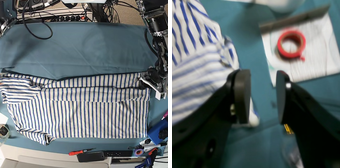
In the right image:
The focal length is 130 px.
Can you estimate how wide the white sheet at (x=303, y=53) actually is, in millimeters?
About 122 millimetres, judging by the image.
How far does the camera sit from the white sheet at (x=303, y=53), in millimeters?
That's 220 millimetres.
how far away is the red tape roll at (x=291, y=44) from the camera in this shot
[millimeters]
It's about 222 millimetres away.
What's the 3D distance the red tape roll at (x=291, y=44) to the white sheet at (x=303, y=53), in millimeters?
Best guess: 27 millimetres.
